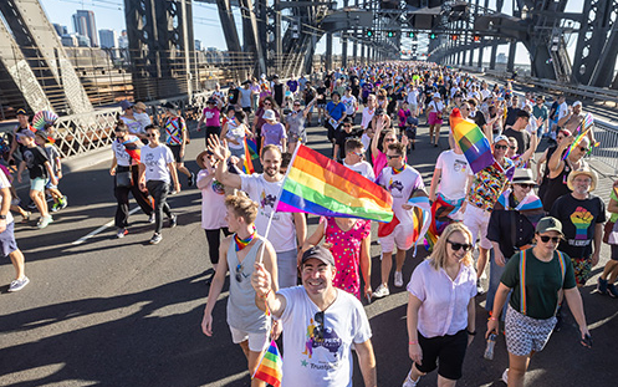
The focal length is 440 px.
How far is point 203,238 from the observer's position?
8.65 metres

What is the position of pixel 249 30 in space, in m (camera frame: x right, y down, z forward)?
(-3.66, -10.62, 31.54)

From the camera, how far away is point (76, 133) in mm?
15340

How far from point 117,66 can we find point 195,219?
15745 mm

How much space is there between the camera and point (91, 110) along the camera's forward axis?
16660mm

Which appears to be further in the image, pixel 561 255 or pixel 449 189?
pixel 449 189

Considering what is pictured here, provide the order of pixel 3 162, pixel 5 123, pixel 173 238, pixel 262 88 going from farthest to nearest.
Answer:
pixel 262 88 → pixel 5 123 → pixel 3 162 → pixel 173 238

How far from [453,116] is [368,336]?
3.91 m

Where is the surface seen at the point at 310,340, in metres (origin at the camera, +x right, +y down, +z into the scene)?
(0.02, 0.92, 2.72)

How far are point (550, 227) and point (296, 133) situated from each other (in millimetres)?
9264

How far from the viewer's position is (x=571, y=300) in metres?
3.42

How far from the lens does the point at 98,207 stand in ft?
35.1

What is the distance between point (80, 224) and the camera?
956 cm

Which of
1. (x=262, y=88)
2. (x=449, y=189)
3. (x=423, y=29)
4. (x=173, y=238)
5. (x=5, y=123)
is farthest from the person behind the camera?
(x=423, y=29)

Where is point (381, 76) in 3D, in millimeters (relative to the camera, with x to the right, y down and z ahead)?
(5710, -8865, 34630)

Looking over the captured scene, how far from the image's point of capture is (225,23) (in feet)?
93.0

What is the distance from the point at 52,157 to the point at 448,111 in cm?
1438

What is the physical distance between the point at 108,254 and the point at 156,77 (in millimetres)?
14593

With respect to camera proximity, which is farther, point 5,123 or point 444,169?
point 5,123

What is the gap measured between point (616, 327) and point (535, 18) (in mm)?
34749

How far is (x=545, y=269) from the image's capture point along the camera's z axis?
3.41 meters

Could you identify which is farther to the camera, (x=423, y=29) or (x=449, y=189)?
(x=423, y=29)

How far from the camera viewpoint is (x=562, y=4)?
29086mm
